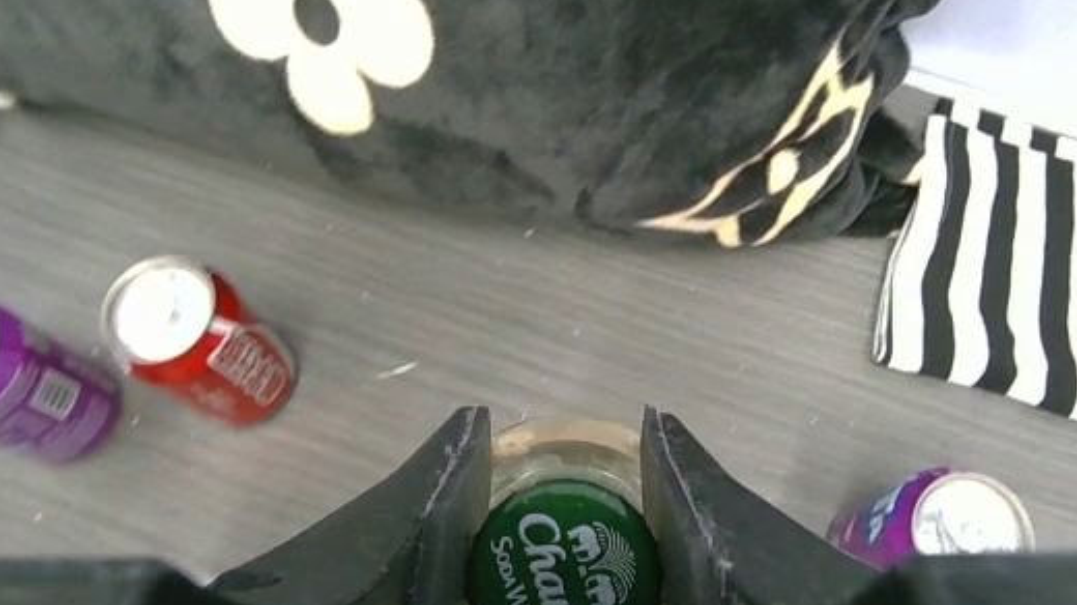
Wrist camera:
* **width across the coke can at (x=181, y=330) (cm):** 6.0
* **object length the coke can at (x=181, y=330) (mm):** 116
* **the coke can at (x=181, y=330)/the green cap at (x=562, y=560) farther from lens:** coke can
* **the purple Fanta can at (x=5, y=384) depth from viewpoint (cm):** 39.0
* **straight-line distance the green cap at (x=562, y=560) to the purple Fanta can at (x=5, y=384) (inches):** 15.5
